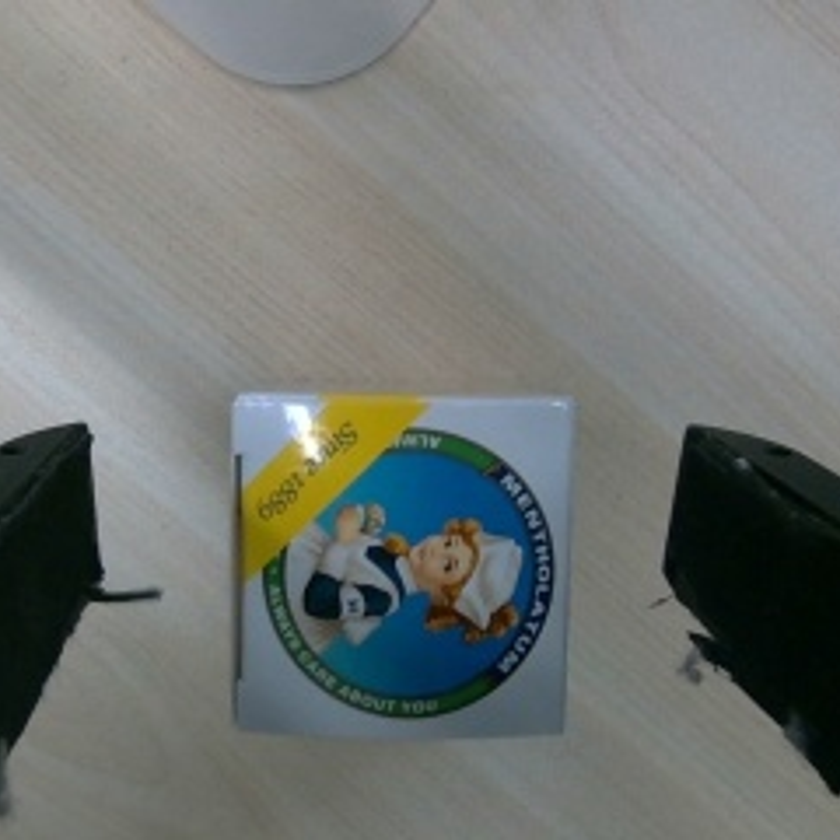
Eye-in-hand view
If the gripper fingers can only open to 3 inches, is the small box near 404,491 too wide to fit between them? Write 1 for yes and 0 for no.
0
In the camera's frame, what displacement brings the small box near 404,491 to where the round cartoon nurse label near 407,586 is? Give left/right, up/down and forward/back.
0.0 inches to the right, 0.5 inches down, 0.0 inches forward.
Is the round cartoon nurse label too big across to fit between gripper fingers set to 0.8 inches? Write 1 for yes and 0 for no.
1
